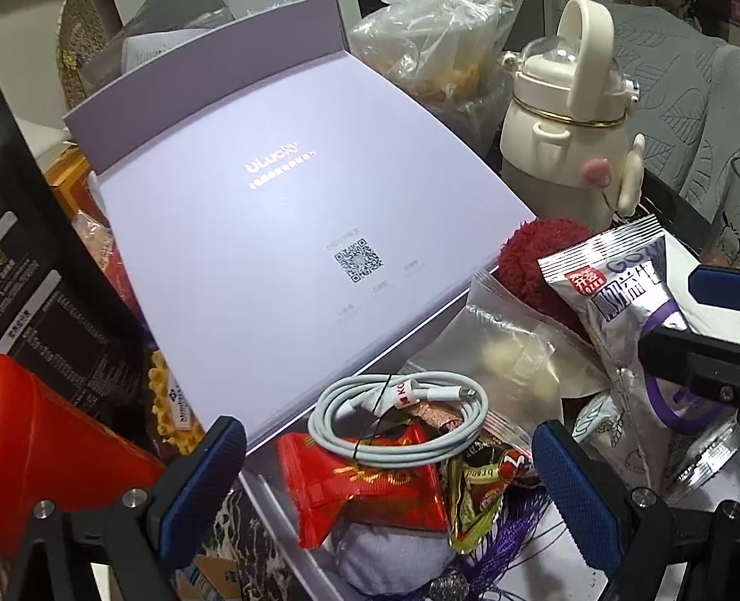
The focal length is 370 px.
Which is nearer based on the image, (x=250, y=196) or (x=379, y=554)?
(x=379, y=554)

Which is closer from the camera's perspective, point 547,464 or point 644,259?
point 547,464

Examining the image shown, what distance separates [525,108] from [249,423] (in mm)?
243

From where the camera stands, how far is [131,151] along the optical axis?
0.21 meters

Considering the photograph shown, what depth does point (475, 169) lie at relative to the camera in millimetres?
216

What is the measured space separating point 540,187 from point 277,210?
169 mm

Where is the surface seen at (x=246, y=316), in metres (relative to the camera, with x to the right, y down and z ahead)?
(-0.061, 0.008, 0.174)

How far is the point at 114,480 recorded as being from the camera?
0.14 meters

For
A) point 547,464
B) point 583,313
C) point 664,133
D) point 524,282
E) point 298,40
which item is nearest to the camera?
point 547,464

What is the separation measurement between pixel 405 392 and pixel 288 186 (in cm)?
13.2

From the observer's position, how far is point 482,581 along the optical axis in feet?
0.44

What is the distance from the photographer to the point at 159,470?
187 mm

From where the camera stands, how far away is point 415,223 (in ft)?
0.65

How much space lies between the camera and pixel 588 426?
13.5cm

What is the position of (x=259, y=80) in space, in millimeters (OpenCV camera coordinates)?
(-86, -169, 236)

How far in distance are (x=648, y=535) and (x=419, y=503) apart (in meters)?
0.10

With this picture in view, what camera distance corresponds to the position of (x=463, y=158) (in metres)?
0.22

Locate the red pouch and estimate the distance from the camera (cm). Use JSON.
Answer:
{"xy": [364, 485], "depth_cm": 12.8}
